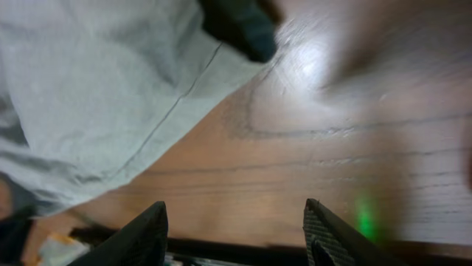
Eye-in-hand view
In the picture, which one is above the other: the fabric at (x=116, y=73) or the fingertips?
the fabric at (x=116, y=73)
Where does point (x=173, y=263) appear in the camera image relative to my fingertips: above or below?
below
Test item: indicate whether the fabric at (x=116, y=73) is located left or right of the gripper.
left
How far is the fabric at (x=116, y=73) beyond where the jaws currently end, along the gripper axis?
5 cm
